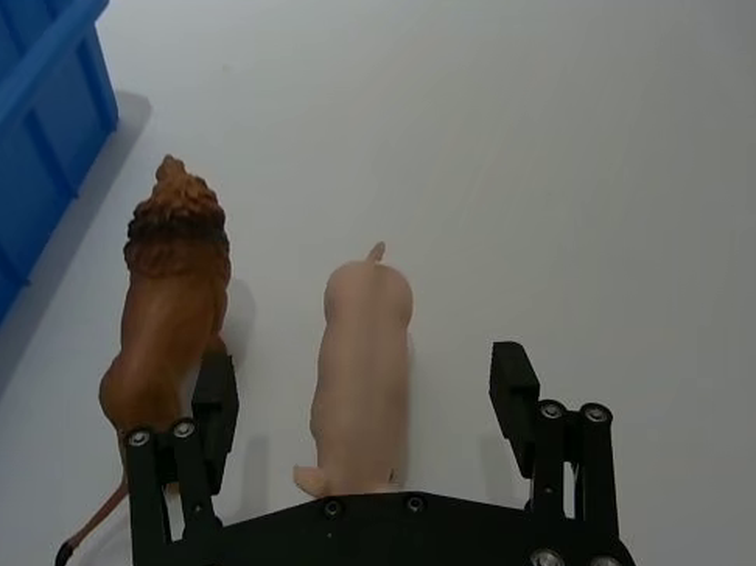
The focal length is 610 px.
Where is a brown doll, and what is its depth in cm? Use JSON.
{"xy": [178, 248], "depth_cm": 19.3}
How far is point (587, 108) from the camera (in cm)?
33.8
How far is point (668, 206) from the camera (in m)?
0.29
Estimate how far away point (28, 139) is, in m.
0.23
